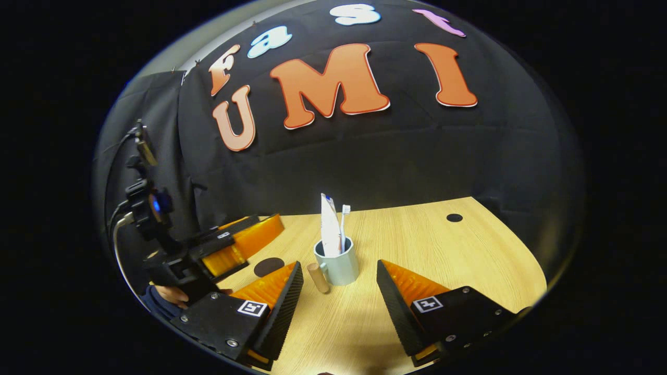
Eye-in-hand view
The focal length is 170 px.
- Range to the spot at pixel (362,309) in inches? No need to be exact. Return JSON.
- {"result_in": 8}
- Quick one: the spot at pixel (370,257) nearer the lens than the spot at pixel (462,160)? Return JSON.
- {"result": true}
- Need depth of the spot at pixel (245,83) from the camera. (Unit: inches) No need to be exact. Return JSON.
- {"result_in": 18}
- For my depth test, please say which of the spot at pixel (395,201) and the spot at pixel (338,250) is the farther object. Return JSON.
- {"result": "spot at pixel (395,201)"}
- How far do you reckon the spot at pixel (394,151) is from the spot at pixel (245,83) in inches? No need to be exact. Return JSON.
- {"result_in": 26}
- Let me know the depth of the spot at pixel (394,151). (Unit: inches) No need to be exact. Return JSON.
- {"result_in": 19}
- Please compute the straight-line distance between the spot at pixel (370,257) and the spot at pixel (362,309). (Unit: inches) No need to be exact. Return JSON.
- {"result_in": 6}
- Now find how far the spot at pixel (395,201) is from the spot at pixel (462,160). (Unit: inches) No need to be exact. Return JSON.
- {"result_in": 12}
